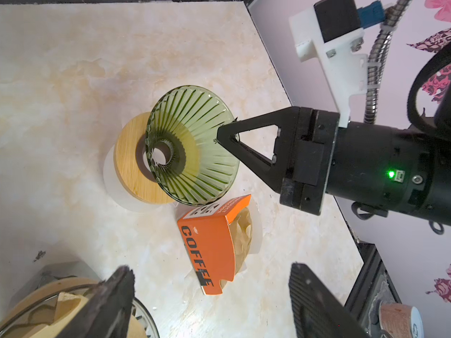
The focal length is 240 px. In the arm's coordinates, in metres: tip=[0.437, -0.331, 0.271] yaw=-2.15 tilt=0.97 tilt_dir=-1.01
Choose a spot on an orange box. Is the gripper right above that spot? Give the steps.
Orange box: at (208, 244)
Going straight down, the gripper lands at: (98, 259)
Gap right in the image ~ 0.123 m
Gap up in the image ~ 0.016 m
Image right, in the arm's axes = (cos(yaw), sin(yaw)) = (cos(-2.15), sin(-2.15)) = (-0.547, -0.837)
Image up, in the arm's axes = (-sin(yaw), cos(yaw)) = (0.837, -0.547)
Move = gap right * image right + gap up * image up = 0.123 * (-0.547, -0.837) + 0.016 * (0.837, -0.547) = (-0.054, -0.112) m
Goal = tip + move = (0.437, -0.331) + (-0.054, -0.112) = (0.383, -0.443) m
Length of the move = sqrt((-0.054)**2 + (-0.112)**2) = 0.124 m
Lined up (within 0.02 m)? 0.124 >= 0.02, so no
